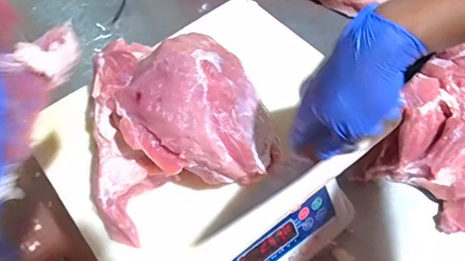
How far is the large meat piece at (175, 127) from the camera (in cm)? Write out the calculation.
Edges: (136, 42), (136, 248)
Actual size: about 22.4 cm
Size in the image = 248 - 42 = 206 px
Focal length: about 430 px
Depth = focal length * actual size / size in the image = 430 * 22.4 / 206 = 46.8 cm
